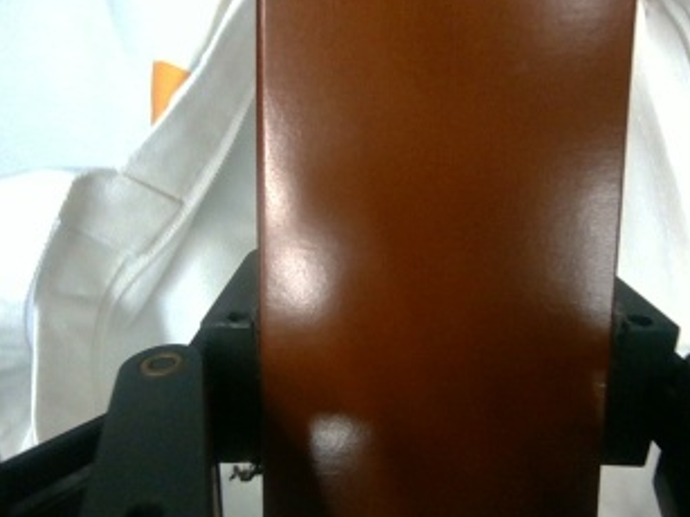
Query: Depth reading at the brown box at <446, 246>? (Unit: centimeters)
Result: 6.9 centimetres, roughly.
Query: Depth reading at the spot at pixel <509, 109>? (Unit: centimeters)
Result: 6.6 centimetres, roughly.
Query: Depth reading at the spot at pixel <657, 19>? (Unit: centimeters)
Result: 18.1 centimetres, roughly.
